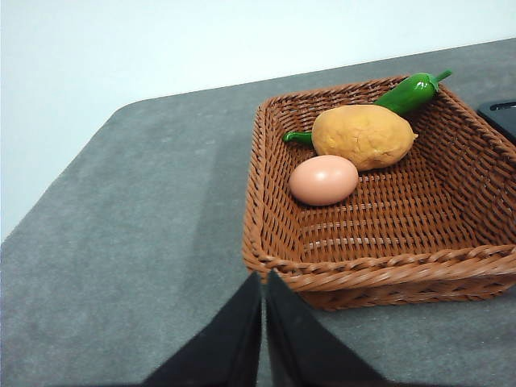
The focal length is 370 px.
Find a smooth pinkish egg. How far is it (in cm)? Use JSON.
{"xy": [322, 180], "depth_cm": 30.2}
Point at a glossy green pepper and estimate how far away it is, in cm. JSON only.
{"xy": [411, 92], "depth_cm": 36.4}
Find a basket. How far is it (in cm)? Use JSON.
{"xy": [387, 270], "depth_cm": 19.0}
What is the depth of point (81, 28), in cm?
64.2
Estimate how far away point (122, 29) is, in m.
0.647
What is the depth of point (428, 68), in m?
0.616
